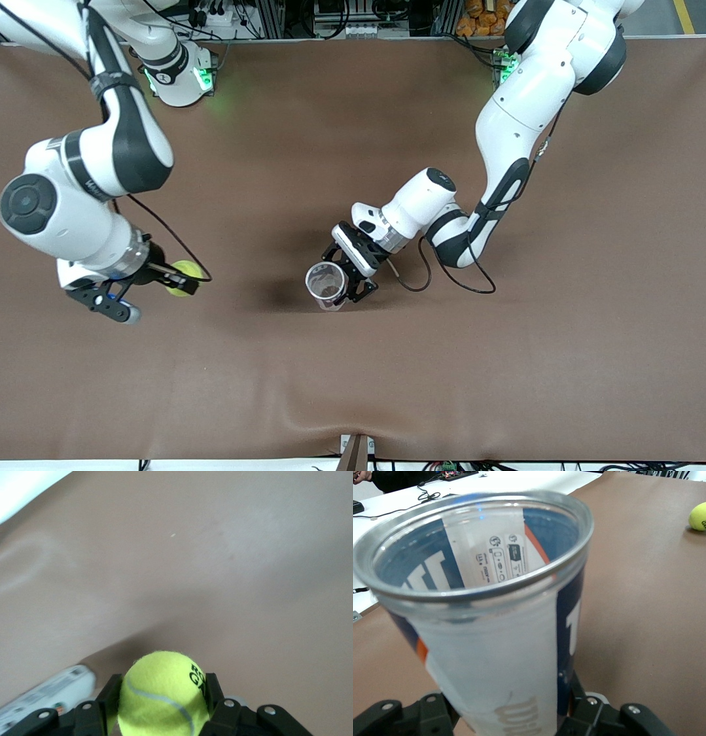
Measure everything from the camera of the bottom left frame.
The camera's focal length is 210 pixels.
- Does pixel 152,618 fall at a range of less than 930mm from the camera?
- Yes
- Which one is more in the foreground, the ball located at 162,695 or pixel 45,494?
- The ball located at 162,695
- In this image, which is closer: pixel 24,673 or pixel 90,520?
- Pixel 90,520
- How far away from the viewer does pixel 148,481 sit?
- 377mm
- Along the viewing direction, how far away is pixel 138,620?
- 418mm
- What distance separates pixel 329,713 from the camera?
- 408mm
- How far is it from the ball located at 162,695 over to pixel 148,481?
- 374mm
